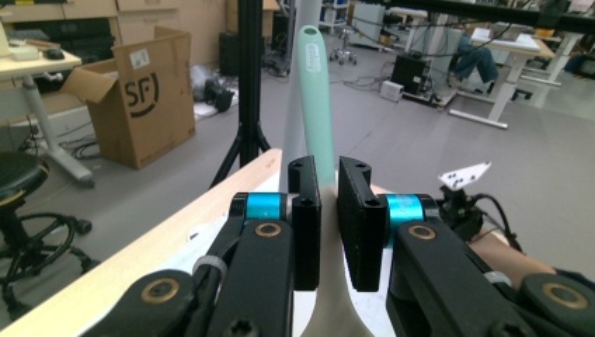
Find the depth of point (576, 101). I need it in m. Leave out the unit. 3.906
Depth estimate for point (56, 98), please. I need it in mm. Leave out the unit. 2171
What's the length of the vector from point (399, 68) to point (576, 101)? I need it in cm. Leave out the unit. 263.3
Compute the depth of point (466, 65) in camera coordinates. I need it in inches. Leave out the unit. 146.8
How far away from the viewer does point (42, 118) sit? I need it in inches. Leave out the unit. 61.6
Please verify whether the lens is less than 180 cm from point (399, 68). no
